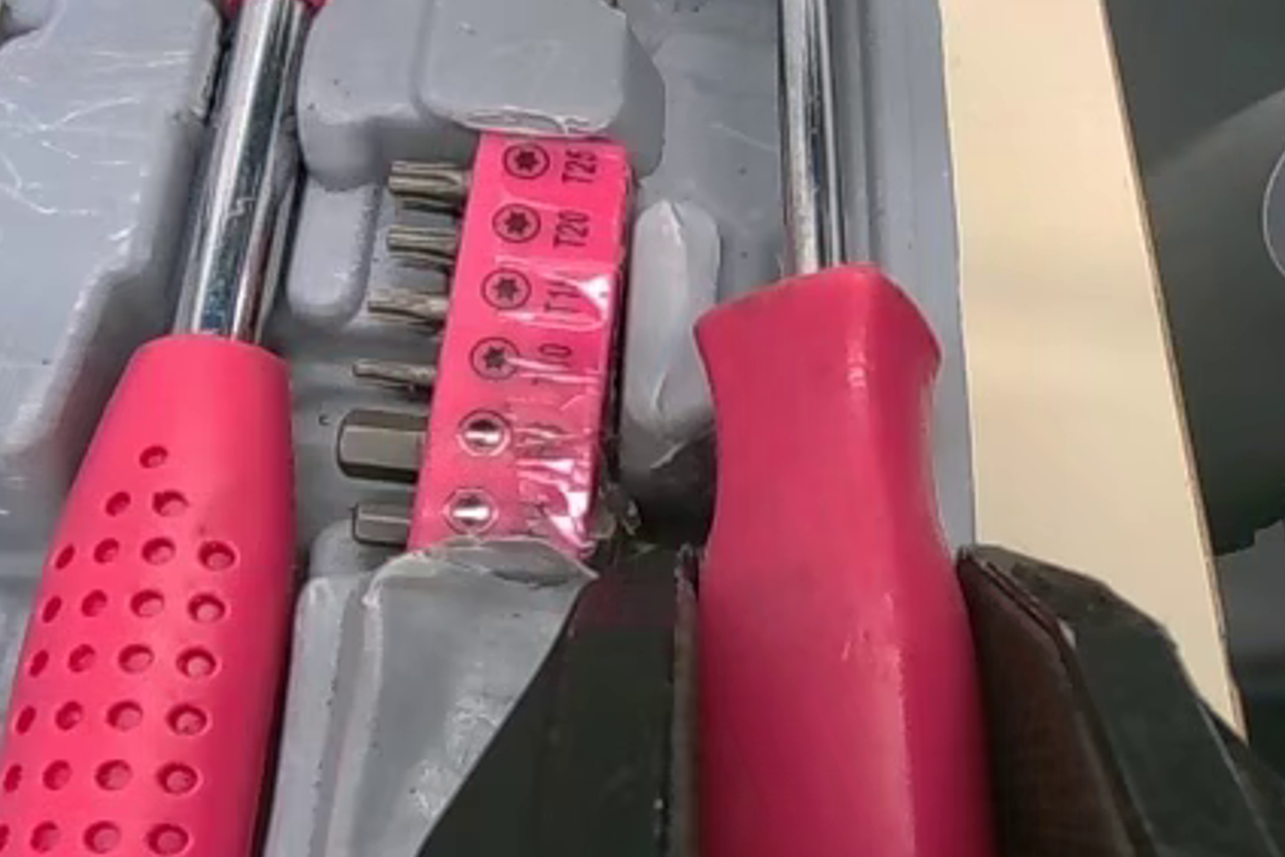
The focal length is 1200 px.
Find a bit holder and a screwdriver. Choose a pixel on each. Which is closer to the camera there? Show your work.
Bit holder: pixel (508, 344), depth ≈ 11.5 cm
Screwdriver: pixel (852, 436), depth ≈ 8.9 cm
Depths: 8.9 < 11.5
Closer: screwdriver
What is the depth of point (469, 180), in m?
0.126
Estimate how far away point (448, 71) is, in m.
0.125
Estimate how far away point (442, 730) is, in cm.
10.0
